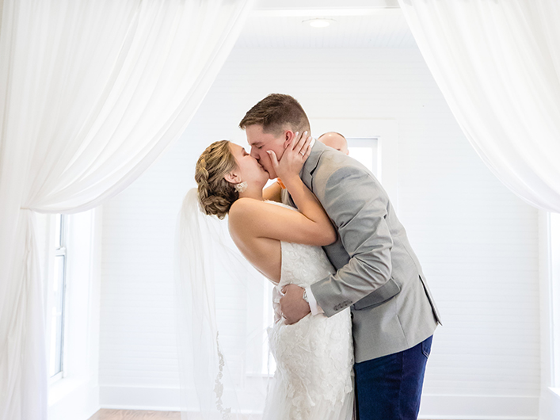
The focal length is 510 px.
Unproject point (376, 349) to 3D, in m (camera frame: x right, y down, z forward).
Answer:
(0.34, 0.48, 1.76)

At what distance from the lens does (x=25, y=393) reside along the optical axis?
2.52 metres

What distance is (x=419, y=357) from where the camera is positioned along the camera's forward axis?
1788 mm

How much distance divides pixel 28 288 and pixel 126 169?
764 mm

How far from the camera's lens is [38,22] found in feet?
8.66

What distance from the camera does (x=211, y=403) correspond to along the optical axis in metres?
2.03

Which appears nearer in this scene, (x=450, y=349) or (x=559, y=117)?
(x=559, y=117)

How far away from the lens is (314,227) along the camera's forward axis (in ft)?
5.73

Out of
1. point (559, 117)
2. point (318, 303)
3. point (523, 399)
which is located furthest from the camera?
point (523, 399)

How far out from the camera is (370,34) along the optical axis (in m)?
3.72

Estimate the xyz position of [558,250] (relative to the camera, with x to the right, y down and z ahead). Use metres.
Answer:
(1.96, 0.29, 3.55)

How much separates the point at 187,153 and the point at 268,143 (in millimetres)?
2241

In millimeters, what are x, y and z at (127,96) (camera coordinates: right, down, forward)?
(-770, -573, 2578)

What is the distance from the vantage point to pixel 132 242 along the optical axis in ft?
13.2

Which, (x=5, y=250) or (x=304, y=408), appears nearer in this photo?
(x=304, y=408)

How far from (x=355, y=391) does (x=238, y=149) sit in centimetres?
99

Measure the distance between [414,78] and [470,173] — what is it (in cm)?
86

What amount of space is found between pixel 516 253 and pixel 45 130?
3.32m

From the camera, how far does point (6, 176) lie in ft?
8.53

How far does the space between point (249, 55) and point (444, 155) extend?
1.72 m

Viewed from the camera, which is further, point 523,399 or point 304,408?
point 523,399

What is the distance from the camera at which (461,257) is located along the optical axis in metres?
3.87

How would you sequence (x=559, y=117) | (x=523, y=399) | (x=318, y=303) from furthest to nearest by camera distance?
(x=523, y=399)
(x=559, y=117)
(x=318, y=303)
